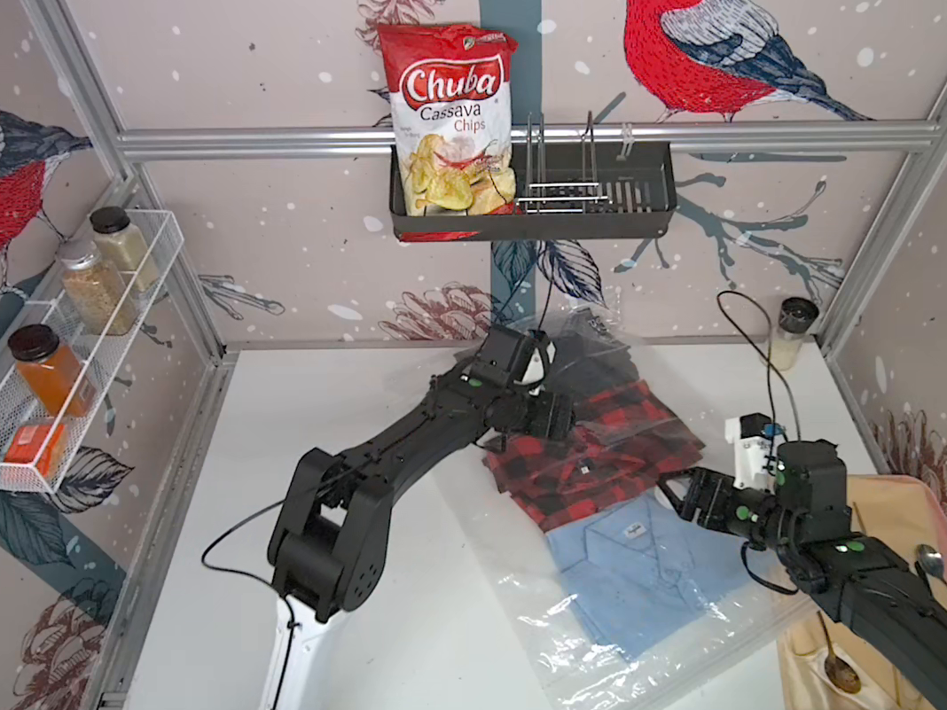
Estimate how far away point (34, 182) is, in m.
0.816
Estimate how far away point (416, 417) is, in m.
0.676
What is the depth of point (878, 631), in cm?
55.8
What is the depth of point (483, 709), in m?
0.827
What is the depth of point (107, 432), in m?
0.967
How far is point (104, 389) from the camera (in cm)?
75.7
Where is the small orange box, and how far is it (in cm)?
(29, 445), 68.4 cm
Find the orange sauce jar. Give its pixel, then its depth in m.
(46, 364), 0.672 m
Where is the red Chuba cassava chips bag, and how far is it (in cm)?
(450, 88), 83.1 cm
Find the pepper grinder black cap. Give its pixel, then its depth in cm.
(796, 315), 111.6 cm
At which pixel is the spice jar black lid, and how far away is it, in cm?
(107, 220), 81.7 cm
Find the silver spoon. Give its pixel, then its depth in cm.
(932, 559), 93.1 cm
